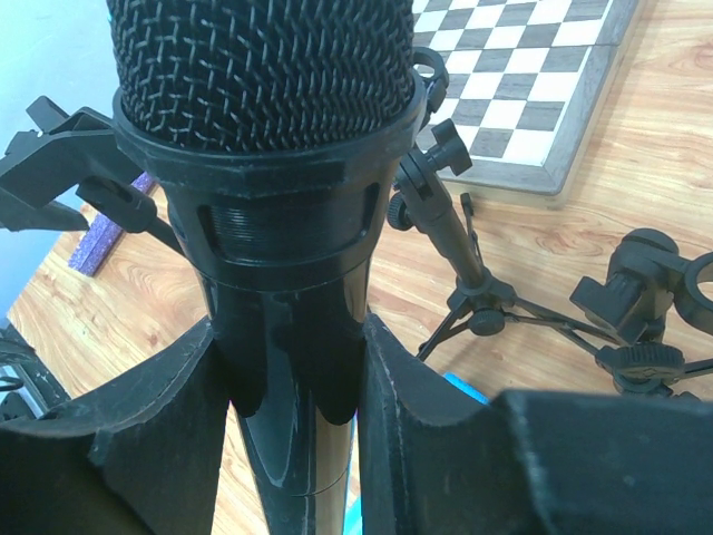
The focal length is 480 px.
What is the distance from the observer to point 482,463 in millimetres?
39

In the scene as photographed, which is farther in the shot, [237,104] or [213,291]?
[213,291]

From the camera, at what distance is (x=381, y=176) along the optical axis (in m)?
0.084

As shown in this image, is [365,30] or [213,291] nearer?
[365,30]

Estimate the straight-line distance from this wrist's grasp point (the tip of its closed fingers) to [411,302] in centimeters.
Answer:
27.3

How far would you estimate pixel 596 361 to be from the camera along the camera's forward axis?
1.005ft

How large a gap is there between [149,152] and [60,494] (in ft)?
0.159

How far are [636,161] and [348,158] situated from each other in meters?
0.381

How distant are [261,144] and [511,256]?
0.350m

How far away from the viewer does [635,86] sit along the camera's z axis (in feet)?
1.352

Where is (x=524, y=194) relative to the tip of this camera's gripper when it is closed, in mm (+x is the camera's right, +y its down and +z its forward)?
(153, -75, 244)

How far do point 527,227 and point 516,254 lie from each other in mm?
25

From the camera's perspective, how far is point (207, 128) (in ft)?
0.226

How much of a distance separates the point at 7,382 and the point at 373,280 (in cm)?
52.5

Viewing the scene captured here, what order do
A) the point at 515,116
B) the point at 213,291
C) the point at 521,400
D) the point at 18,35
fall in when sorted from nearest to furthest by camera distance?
the point at 521,400 → the point at 213,291 → the point at 515,116 → the point at 18,35

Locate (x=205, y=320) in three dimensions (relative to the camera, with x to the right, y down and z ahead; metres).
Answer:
(-0.041, 0.014, 0.127)

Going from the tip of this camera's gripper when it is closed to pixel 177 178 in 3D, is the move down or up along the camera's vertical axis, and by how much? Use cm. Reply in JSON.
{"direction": "up", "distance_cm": 3.1}

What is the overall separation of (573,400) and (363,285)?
0.072m

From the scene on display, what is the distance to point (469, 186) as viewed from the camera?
0.419m

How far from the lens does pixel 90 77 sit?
0.726 meters

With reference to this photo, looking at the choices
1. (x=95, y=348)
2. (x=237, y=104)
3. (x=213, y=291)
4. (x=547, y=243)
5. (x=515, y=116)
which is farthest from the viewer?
(x=95, y=348)

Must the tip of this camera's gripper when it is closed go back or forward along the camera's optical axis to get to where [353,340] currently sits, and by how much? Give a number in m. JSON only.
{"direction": "back", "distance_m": 0.034}

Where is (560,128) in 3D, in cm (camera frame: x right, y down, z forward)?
(16.1, -11.0, 39.5)

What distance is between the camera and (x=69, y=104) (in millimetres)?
712

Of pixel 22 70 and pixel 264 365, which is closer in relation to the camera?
pixel 264 365

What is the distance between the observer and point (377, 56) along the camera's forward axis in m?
0.073

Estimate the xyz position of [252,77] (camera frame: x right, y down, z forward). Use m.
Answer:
(-0.015, -0.027, 0.066)
